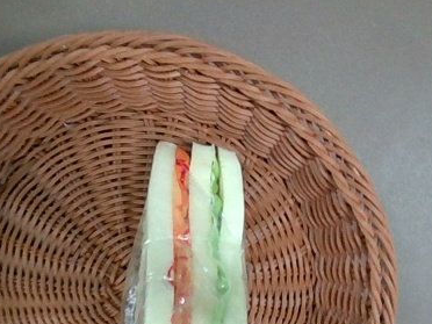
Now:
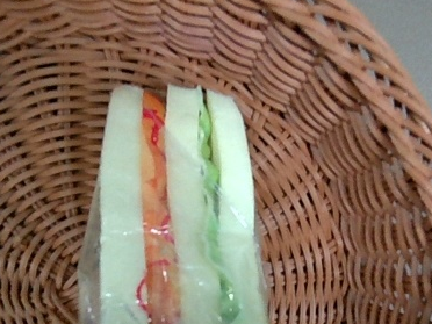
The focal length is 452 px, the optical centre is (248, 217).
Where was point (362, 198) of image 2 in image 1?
[321, 216]
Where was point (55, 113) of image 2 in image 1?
[111, 162]
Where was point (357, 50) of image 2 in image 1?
[311, 124]
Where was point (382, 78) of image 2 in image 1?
[328, 141]
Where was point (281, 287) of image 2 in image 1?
[268, 279]
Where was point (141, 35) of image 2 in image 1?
[169, 110]
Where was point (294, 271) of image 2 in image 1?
[277, 268]
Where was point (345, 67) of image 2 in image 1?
[302, 136]
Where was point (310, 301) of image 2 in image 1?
[289, 289]
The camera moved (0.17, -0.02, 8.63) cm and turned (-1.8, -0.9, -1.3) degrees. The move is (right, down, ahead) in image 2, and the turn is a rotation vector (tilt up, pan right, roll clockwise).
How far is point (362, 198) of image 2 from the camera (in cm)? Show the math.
Same point in image 1: (321, 216)
Lens distortion: small
With the camera's turn undone = (321, 216) rotated by (1.8, 0.9, 1.3) degrees = (329, 204)
Disparity in x = 329 - 362 = -33 px
Pixels from centre = 329 - 248 = 81 px
Depth = (focal length × move right - pixels from centre × move ahead) / disparity = (452 × 0.17 - 81 × 8.63) / (-33) = (76.84 - 699.03) / (-33) = -622.19 / (-33) = 18.9 cm
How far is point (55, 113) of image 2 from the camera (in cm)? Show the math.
Same point in image 1: (111, 162)
Lens distortion: small
With the camera's turn undone = (111, 162) rotated by (1.8, 0.9, 1.3) degrees = (120, 145)
Disparity in x = 120 - 55 = 65 px
Pixels from centre = 120 - 248 = -128 px
Depth = (focal length × move right - pixels from centre × move ahead) / disparity = (452 × 0.17 - (-128) × 8.63) / 65 = (76.84 - (-1104.64)) / 65 = 1181.48 / 65 = 18.2 cm
